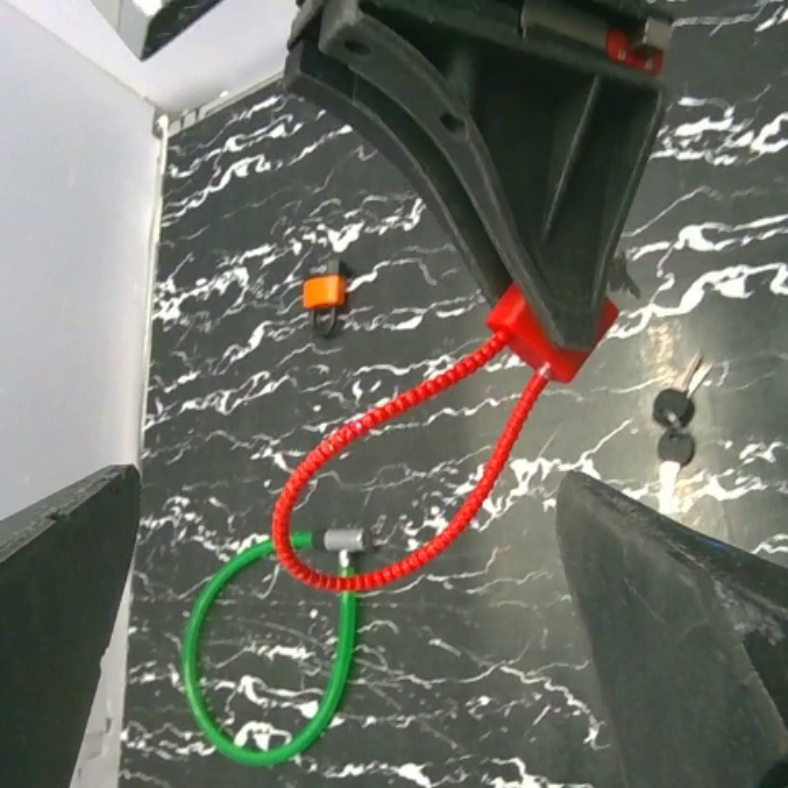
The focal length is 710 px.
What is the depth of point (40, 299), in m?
0.775
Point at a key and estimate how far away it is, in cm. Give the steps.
Pixel: (673, 409)
Edge pixels: (658, 423), (708, 374)
Apparent span = √((708 - 658)² + (423 - 374)²) = 70 px
Actual span ≈ 4.8 cm
Depth = focal length · actual span / apparent span = 710 · 4.8 / 70 = 48.7 cm
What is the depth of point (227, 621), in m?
0.688
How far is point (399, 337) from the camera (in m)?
0.643
